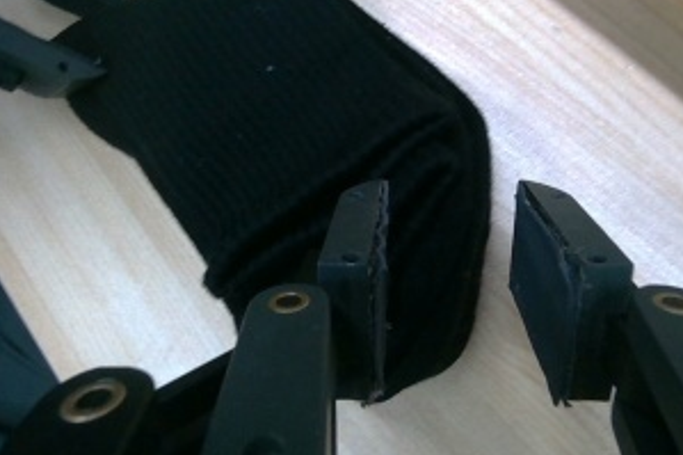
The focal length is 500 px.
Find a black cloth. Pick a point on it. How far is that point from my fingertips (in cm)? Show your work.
Where the fingertips would meet: pixel (447, 218), depth ≈ 11.2 cm
Black cloth: pixel (268, 104), depth ≈ 15.3 cm
Ahead = object depth - fingertip depth = 15.3 - 11.2 = 4.1 cm
Right of the fingertips ≈ -5.2 cm
Down from the fingertips ≈ -3.3 cm
Distance = √(ahead² + right² + down²) = √(4.1² + (-5.2)² + (-3.3)²) = 7.4 cm
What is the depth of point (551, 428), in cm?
12.7
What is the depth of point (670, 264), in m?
0.130
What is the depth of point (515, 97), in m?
0.148
